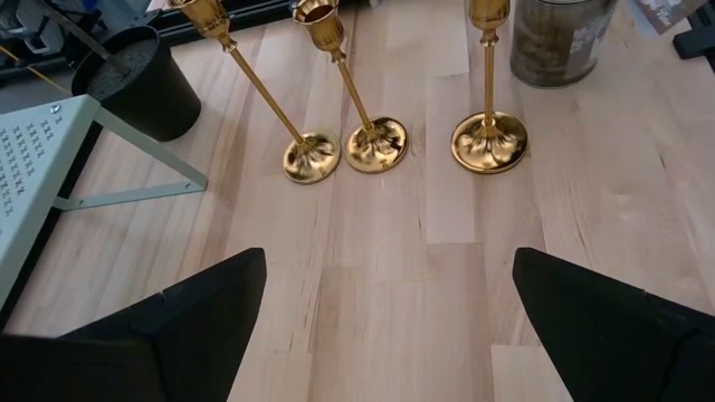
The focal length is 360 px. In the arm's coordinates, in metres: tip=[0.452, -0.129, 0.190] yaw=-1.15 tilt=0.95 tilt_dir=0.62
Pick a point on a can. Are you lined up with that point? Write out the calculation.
Can: pixel (560, 26)
Spot straight below the gripper: (443, 365)
Gap right in the picture ≈ 0.132 m
Gap up in the picture ≈ 0.242 m
Picture right, in the arm's axes = (cos(yaw), sin(yaw)) = (cos(-1.15), sin(-1.15)) = (0.408, -0.913)
Picture up, in the arm's axes = (-sin(yaw), cos(yaw)) = (0.913, 0.408)
Move = gap right × picture right + gap up × picture up = 0.132 × (0.408, -0.913) + 0.242 × (0.913, 0.408) = (0.275, -0.022) m
Goal = tip + move = (0.452, -0.129) + (0.275, -0.022) = (0.727, -0.151) m
Length of the move = √(0.275² + (-0.022)²) = 0.276 m
Lined up (within 0.02 m)? 0.276 ≥ 0.02, so no
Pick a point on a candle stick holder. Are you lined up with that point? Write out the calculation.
Candle stick holder: pixel (311, 158)
Spot straight below the gripper: (443, 365)
Gap right in the picture ≈ -0.108 m
Gap up in the picture ≈ 0.199 m
Picture right, in the arm's axes = (cos(yaw), sin(yaw)) = (cos(-1.15), sin(-1.15)) = (0.408, -0.913)
Picture up, in the arm's axes = (-sin(yaw), cos(yaw)) = (0.913, 0.408)
Move = gap right × picture right + gap up × picture up = -0.108 × (0.408, -0.913) + 0.199 × (0.913, 0.408) = (0.138, 0.180) m
Goal = tip + move = (0.452, -0.129) + (0.138, 0.180) = (0.590, 0.051) m
Length of the move = √(0.138² + 0.180²) = 0.227 m
Lined up (within 0.02 m)? 0.227 ≥ 0.02, so no
